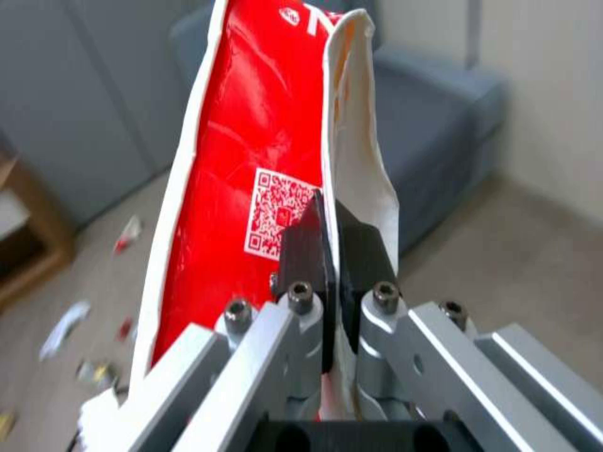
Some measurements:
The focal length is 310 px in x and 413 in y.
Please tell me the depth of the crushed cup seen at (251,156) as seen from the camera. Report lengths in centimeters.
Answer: 15.4 centimeters
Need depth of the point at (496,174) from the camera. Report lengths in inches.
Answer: 42.3 inches
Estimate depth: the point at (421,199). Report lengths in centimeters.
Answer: 82.6 centimeters
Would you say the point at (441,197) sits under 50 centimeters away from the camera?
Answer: no
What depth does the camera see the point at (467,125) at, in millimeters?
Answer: 841 millimeters
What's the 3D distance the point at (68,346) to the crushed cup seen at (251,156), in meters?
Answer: 1.494 meters
